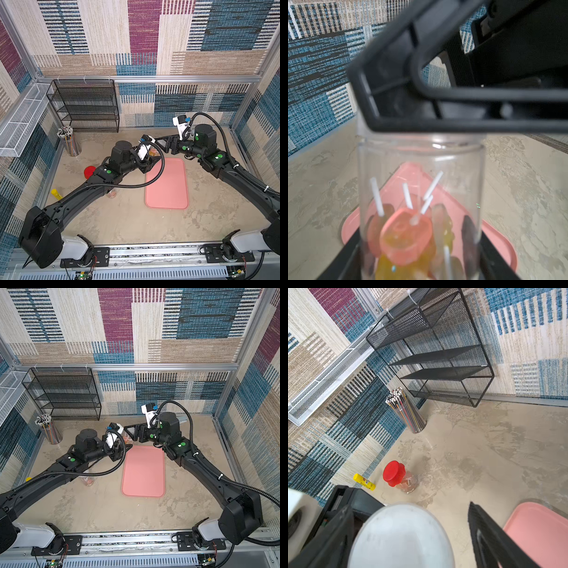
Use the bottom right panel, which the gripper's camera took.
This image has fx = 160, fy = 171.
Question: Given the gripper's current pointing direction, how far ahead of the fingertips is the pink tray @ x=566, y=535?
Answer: 11 centimeters

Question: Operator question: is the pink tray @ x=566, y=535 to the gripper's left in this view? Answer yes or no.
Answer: no

